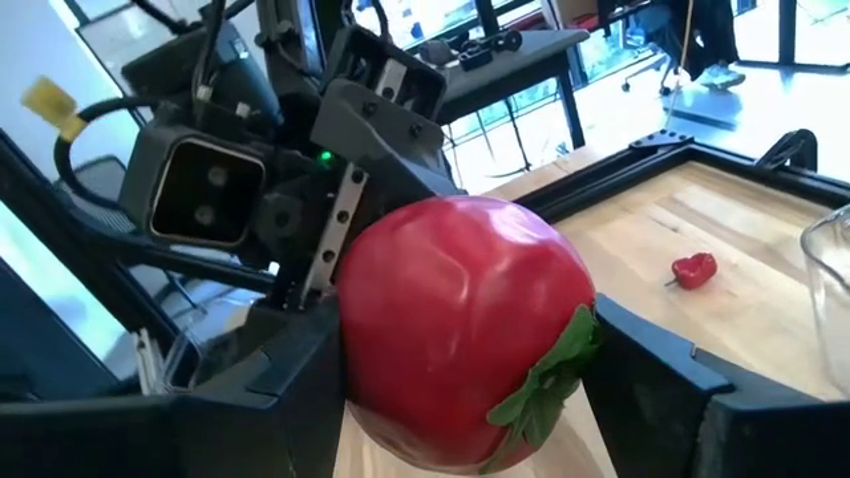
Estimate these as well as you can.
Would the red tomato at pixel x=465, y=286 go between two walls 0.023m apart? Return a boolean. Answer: false
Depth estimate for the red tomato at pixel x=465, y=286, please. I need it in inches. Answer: 3.3in
